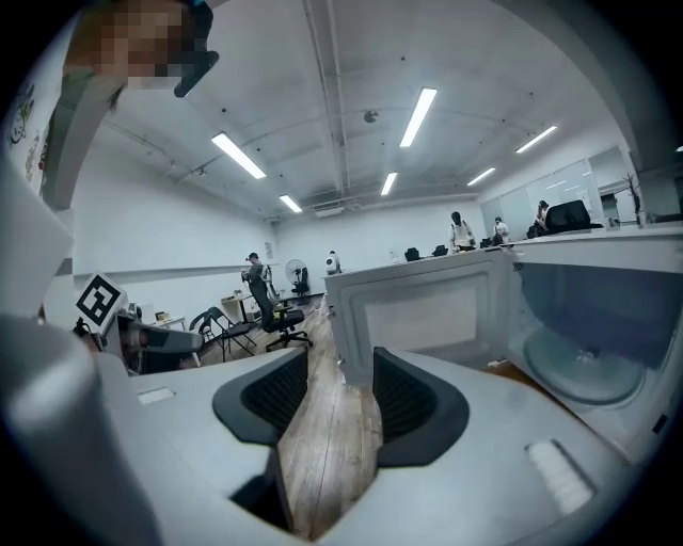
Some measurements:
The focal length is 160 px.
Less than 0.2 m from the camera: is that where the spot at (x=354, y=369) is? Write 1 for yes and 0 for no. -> 0
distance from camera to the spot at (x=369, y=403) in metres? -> 0.98 m
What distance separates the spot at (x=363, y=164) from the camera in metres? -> 3.66 m
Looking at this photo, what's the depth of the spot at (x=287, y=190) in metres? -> 4.01 m
